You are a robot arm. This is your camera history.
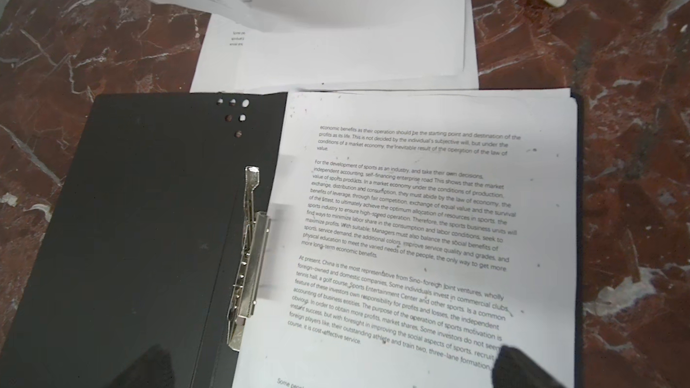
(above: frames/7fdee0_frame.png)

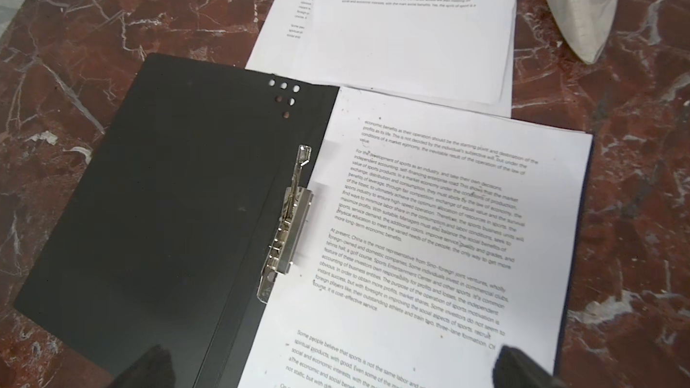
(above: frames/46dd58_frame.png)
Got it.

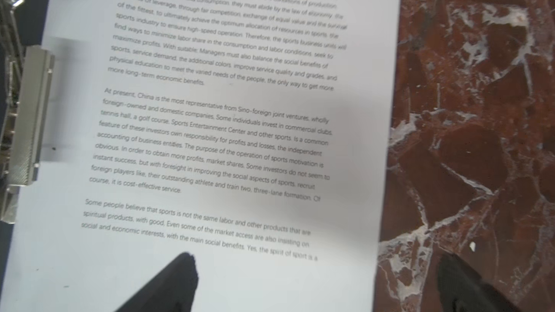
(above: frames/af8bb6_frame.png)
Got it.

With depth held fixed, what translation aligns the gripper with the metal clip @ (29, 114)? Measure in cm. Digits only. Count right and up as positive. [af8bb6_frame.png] (-14.8, +2.8)
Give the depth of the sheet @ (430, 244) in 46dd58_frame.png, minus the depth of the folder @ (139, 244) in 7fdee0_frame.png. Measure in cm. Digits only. -4.6
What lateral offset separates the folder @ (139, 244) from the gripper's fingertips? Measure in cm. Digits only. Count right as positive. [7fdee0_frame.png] -17.7
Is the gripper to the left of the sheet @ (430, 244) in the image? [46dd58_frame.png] yep
